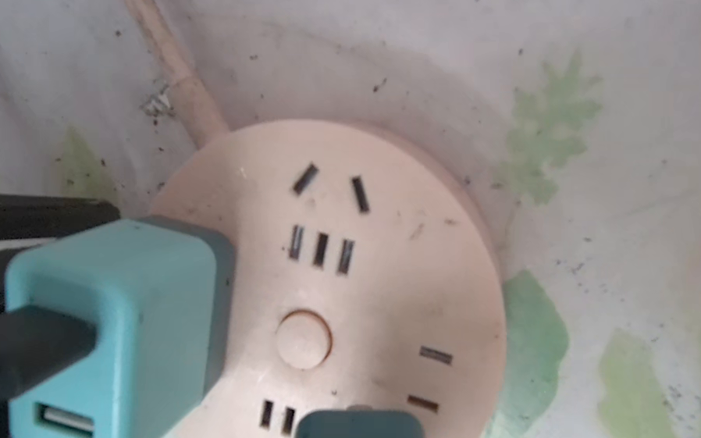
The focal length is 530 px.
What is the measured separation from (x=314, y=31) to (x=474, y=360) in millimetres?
91

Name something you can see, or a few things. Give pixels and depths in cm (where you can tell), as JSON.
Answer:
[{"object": "black cable", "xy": [26, 351]}, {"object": "round pink power strip", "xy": [395, 288], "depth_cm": 12.2}]

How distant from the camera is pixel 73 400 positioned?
0.314 ft

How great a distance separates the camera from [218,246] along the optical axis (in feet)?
0.408

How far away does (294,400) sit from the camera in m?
0.131

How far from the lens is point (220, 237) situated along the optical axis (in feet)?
0.419

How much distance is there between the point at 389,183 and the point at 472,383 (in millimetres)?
48

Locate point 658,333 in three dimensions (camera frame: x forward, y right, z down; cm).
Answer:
(13.9, 8.4, 3.0)

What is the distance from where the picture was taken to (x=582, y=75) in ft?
0.445

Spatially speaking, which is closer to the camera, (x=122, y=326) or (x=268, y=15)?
(x=122, y=326)

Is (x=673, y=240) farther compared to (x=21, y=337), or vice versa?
(x=673, y=240)

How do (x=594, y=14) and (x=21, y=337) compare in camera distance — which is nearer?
(x=21, y=337)

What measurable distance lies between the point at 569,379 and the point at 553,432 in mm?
17

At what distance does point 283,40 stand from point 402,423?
101 mm

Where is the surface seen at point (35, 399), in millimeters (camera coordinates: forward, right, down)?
(98, -60, 33)

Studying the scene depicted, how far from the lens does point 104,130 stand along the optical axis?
0.549ft

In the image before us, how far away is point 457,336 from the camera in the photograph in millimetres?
121

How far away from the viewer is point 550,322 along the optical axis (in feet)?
0.475
